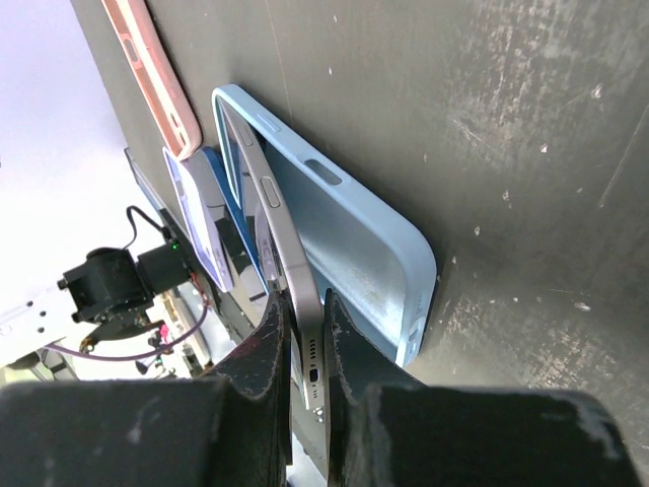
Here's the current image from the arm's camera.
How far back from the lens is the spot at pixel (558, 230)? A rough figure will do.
Approximately 3in.
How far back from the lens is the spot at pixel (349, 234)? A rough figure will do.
Approximately 6in.
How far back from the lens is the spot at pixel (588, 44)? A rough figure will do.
Approximately 3in.
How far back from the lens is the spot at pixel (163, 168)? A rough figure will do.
Approximately 19in.
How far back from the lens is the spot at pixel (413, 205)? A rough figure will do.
Approximately 5in.
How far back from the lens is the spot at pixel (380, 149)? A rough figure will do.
Approximately 5in.
